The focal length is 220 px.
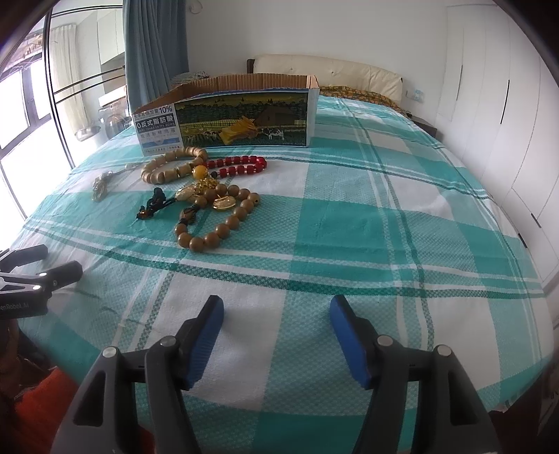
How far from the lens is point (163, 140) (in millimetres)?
276

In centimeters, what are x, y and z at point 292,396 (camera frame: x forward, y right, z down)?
(8.6, 0.9, 7.7)

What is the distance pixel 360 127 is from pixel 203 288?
41.2cm

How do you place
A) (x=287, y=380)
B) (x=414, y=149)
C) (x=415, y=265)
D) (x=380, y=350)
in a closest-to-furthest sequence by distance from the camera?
(x=380, y=350) < (x=287, y=380) < (x=415, y=265) < (x=414, y=149)

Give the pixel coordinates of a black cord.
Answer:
(154, 204)

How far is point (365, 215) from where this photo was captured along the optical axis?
17.8 centimetres

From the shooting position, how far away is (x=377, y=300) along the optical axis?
0.122 m

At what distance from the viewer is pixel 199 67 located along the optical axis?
6.138ft

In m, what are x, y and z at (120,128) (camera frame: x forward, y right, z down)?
(1.632, -1.677, -1.229)

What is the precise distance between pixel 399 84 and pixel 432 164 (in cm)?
237.0

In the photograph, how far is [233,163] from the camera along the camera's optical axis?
0.247 m

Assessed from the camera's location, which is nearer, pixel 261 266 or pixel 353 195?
pixel 261 266

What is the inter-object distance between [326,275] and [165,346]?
105 millimetres

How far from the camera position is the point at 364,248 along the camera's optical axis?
0.500 ft

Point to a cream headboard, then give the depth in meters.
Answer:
[328,75], 1.695 meters

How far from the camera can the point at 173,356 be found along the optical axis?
64mm

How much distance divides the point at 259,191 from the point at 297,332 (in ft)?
0.450

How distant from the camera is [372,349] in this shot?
0.067 m

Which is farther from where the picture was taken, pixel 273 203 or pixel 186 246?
pixel 273 203
